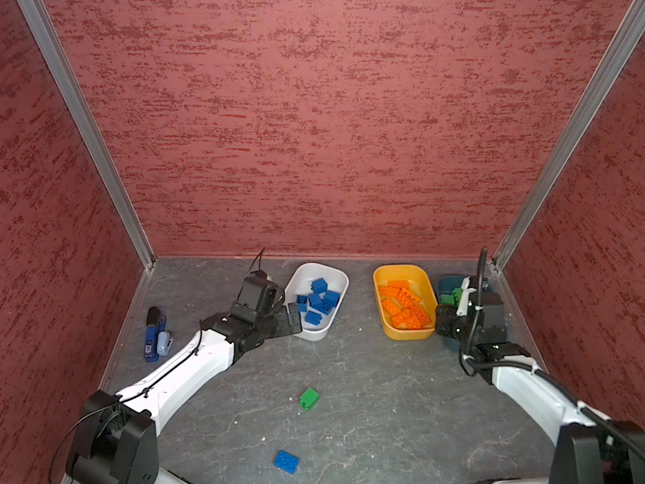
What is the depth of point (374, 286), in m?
1.09
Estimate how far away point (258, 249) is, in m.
1.25
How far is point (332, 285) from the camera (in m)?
1.15
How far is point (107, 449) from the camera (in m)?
0.46
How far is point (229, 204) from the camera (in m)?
1.11
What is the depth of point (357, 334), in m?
1.05
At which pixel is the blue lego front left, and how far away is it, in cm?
(286, 461), 81.1 cm
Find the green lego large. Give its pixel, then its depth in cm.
(309, 397), 89.8 cm
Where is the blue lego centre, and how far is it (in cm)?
(330, 299), 109.6 cm
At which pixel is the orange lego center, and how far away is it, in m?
(388, 303), 1.099 m
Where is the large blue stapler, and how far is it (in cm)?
(156, 322), 104.8 cm
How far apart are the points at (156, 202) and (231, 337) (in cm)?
70.3
